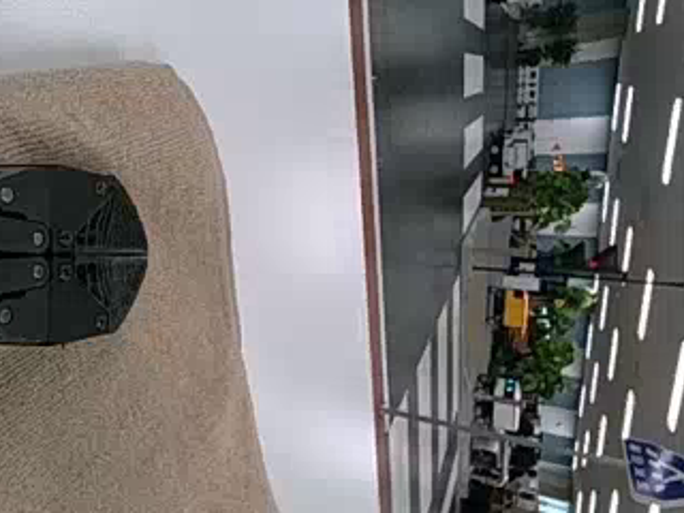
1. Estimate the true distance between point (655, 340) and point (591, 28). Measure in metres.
approx 8.73 m
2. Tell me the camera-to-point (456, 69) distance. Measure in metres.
Estimated at 5.60 m.
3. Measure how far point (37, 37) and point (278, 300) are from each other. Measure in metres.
Looks like 0.24 m.
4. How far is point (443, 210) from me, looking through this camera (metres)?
I'd say 5.40 m.
